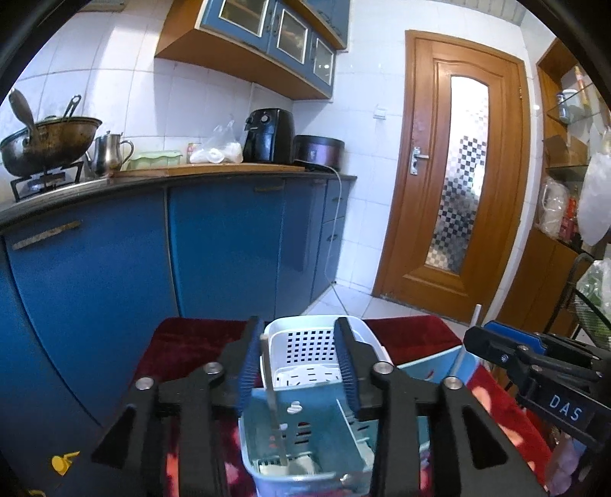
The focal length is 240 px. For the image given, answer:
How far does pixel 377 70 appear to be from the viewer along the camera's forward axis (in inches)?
43.21

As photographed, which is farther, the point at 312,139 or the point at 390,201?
the point at 390,201

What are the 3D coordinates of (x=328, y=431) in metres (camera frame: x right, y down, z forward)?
(0.022, 0.133, 0.151)

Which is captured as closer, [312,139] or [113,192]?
[113,192]

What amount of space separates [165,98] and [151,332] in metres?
0.914

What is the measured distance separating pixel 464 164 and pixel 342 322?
1.483 metres

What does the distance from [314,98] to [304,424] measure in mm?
1718

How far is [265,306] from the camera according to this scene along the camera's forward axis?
0.944 meters

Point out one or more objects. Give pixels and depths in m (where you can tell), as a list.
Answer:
- thin utensil [273,401]
- light blue utensil caddy [306,432]: 0.155 m
- white perforated basket [306,344]: 0.295 m

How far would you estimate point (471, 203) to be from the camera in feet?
3.690

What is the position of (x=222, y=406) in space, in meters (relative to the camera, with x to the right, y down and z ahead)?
(-0.025, 0.046, 0.062)

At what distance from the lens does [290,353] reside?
0.968 ft

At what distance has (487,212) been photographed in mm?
1076

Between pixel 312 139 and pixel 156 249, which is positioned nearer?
pixel 156 249

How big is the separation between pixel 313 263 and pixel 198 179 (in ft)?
2.810

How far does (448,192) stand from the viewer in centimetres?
117.8

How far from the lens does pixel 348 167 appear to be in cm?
143.1

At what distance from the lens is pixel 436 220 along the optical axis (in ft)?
4.166
